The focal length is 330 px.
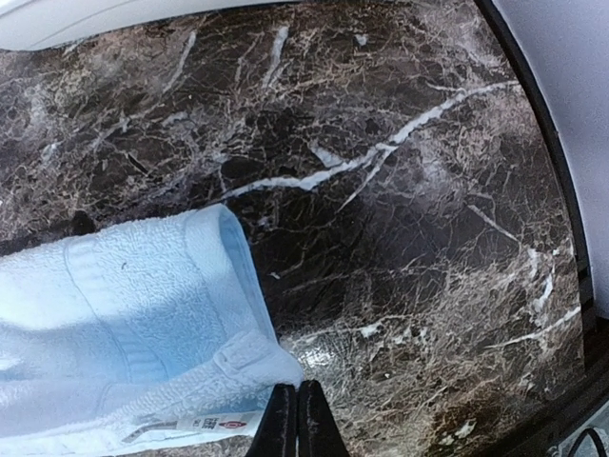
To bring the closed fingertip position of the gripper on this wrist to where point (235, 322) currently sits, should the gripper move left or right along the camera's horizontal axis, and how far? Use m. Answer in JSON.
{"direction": "left", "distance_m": 0.029}

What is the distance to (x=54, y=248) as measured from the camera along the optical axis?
14.3 centimetres

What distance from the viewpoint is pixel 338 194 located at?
165mm

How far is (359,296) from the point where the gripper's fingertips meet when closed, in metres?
0.081

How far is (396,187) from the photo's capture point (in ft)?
0.546

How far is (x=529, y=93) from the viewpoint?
0.184m

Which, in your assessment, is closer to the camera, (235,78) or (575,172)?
(235,78)

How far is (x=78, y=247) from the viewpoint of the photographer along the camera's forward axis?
5.59 inches

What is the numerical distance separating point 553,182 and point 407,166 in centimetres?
11.3

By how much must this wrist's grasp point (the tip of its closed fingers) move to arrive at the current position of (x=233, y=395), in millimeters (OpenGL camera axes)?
(-25, -15, -25)

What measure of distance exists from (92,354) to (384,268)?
17.1cm

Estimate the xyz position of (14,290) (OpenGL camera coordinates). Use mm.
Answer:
(-168, -37, -142)

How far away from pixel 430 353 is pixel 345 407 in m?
0.058

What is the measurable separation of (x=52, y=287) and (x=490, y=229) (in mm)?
252

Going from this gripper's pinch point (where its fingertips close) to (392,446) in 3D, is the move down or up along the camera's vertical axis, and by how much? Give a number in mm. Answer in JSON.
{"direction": "down", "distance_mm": 84}

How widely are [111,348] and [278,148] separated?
0.466 feet

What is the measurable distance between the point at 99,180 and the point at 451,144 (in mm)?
201

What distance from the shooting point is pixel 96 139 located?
160 mm

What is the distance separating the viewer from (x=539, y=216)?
17.0 centimetres

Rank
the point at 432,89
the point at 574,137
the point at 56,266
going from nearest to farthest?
the point at 56,266
the point at 432,89
the point at 574,137

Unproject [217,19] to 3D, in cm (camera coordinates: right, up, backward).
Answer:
(-4.6, 12.4, -16.2)

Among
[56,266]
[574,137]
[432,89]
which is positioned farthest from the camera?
[574,137]

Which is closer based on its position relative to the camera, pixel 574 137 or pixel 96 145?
pixel 96 145

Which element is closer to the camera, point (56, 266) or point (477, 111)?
point (56, 266)

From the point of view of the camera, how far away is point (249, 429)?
104mm

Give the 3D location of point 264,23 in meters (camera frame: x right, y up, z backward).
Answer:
(-0.018, 0.119, -0.163)

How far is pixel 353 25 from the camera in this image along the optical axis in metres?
0.165
